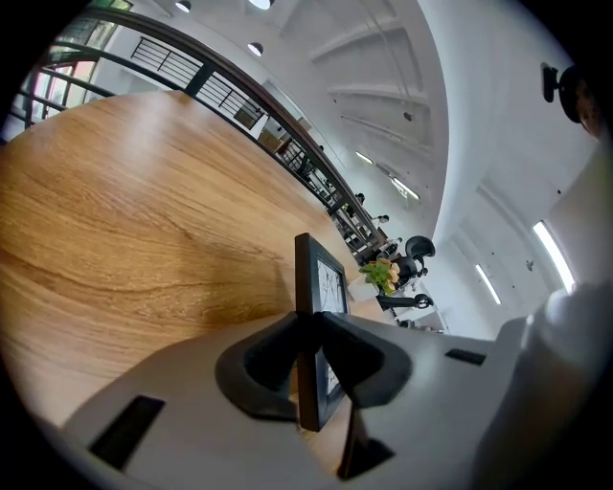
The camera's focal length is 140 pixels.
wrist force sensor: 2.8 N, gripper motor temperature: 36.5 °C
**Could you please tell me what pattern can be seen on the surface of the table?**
The table has a wood grain pattern with darker streaks.

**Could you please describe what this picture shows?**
A fisheye view from a gripper shows a dark-framed item standing on a wooden table beside a small plant, with dark railings, white walls and ceiling lights in the background.

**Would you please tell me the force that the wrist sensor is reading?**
The wrist force sensor is reading 2.8 N.

**Which one is more in the foreground, the point at (289, 123) or the point at (238, 278)?**
The point at (238, 278)

**What's the spatial distance between the plant at (383, 274) and the point at (400, 183)?**
549.8 cm

**Say which is more distant from the camera: the point at (261, 328) or the plant at (383, 274).**
The plant at (383, 274)

